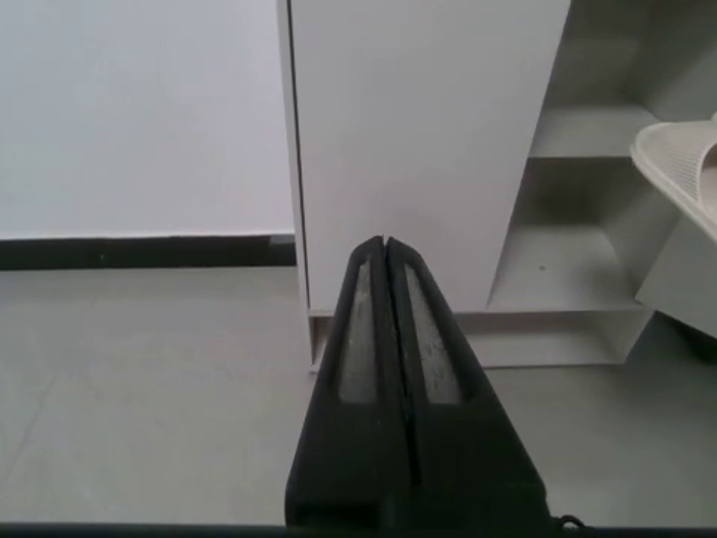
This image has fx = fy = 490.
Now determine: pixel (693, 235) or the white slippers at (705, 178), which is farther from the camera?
pixel (693, 235)
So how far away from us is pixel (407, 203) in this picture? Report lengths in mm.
508 millimetres
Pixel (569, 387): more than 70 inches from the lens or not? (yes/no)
no
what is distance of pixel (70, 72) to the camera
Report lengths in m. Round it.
0.63 metres
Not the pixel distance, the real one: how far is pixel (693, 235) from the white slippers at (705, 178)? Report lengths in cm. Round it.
24 centimetres
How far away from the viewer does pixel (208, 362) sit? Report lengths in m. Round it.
0.71 metres
